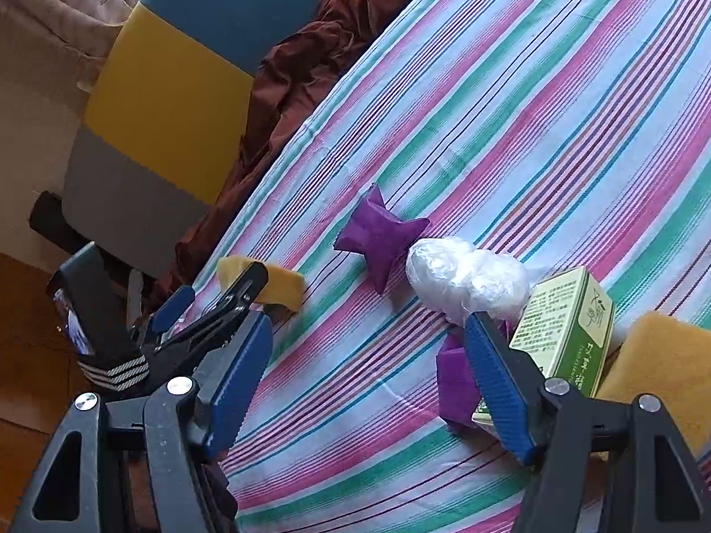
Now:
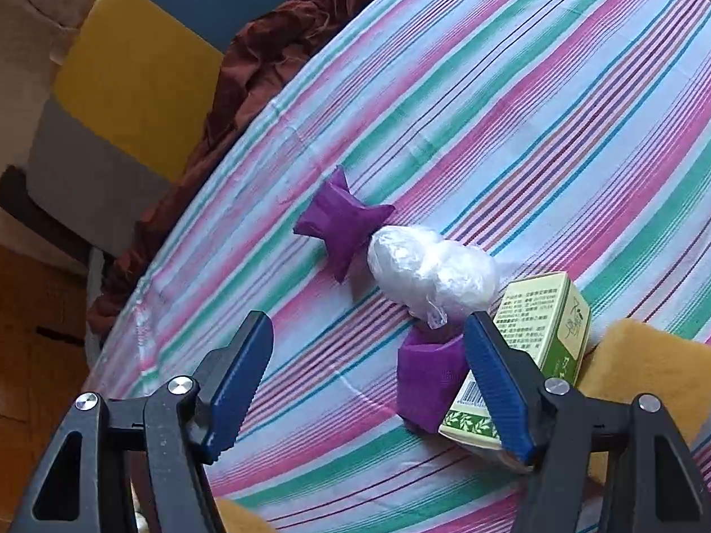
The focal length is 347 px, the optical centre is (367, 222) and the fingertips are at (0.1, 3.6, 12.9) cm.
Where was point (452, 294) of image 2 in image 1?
[485, 300]
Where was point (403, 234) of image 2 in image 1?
[437, 246]
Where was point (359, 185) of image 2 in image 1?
[395, 201]
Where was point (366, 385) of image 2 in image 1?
[408, 391]
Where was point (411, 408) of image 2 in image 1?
[451, 410]
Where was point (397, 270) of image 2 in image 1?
[434, 280]
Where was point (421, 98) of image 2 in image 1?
[449, 114]
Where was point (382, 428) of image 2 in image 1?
[423, 431]
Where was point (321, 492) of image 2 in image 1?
[365, 495]
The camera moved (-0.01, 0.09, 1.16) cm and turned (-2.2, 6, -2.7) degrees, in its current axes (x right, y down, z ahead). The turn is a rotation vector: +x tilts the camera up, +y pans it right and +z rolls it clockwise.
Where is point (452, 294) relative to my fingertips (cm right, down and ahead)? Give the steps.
Same point in image 1: (485, 300)
Lens distortion: too large to triangulate
Depth by eye ~ 13.5 cm
Right of the camera = (x - centre x) * depth / focal length = (452 - 367) * 13.5 / 347 = 3.3 cm
Down from the camera = (y - centre y) * depth / focal length = (294 - 222) * 13.5 / 347 = 2.8 cm
Offset = (right, down, depth) - fingertips = (3.3, 2.8, 13.5) - (0.1, 3.6, 12.9) = (3.2, -0.8, 0.6) cm
Is that point where the fingertips would close? maybe
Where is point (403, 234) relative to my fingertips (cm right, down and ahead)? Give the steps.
Same point in image 1: (437, 246)
Lens distortion: small
Without the rotation = (437, 246) rotated by (2.2, -6, 2.7) degrees = (399, 235)
Disparity in x = 399 - 403 = -4 px, too small to triangulate
Depth by eye ~ 16.6 cm
Right of the camera = (x - centre x) * depth / focal length = (403 - 367) * 16.6 / 347 = 1.7 cm
Down from the camera = (y - centre y) * depth / focal length = (234 - 222) * 16.6 / 347 = 0.6 cm
Offset = (right, down, depth) - fingertips = (1.7, 0.6, 16.6) - (0.1, 3.6, 12.9) = (1.6, -3.0, 3.7) cm
Is that point where the fingertips would close? no
